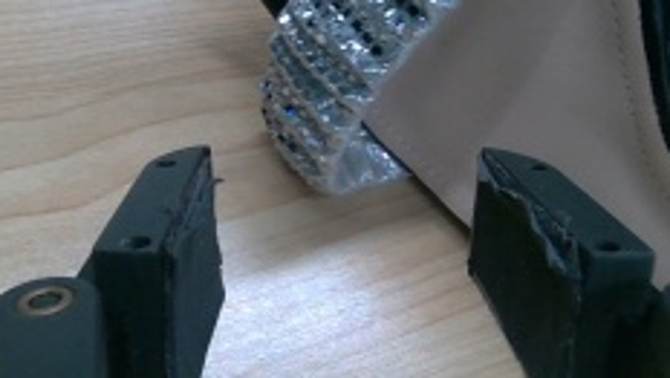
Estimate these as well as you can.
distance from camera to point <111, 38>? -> 17.7 cm.
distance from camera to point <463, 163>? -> 17.0 cm.
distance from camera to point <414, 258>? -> 17.2 cm.
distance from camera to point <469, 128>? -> 16.5 cm.
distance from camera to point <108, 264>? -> 7.5 cm.
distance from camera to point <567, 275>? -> 8.2 cm.
